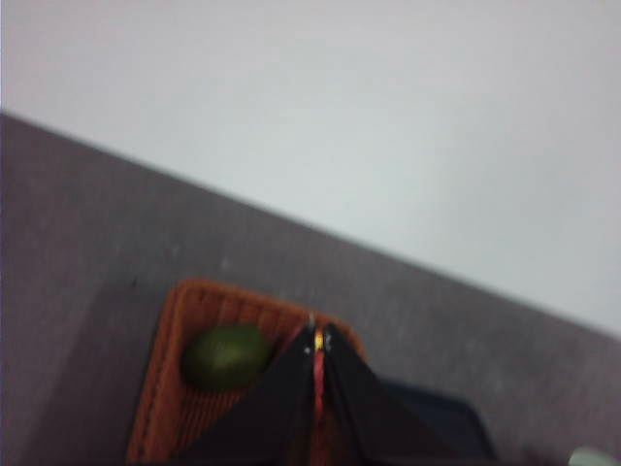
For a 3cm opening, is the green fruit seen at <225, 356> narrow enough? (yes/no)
No.
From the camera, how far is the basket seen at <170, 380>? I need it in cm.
33.0cm.
